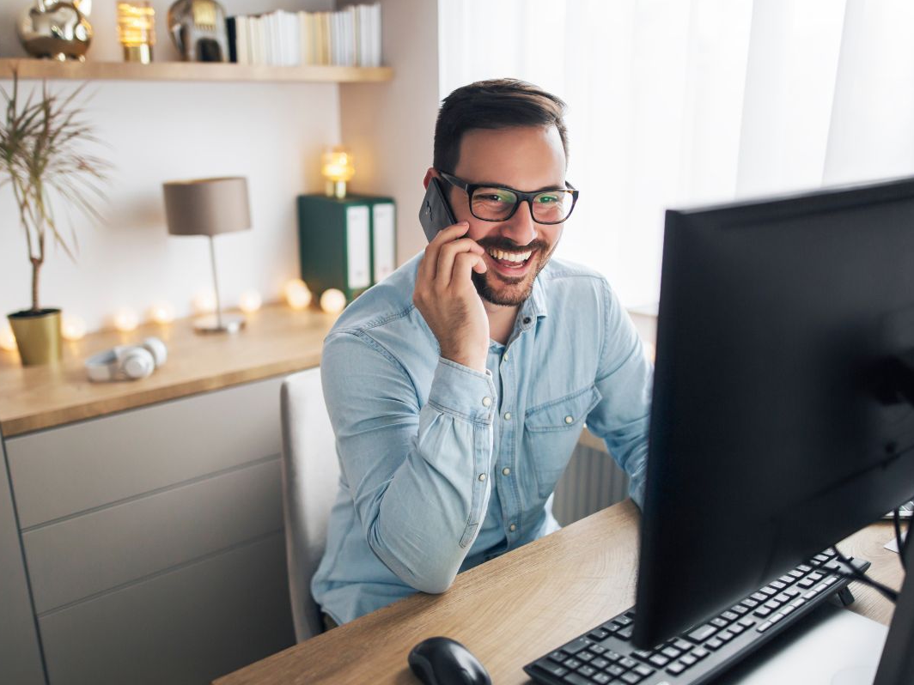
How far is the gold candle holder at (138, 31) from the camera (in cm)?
215.6
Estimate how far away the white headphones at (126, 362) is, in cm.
190.8
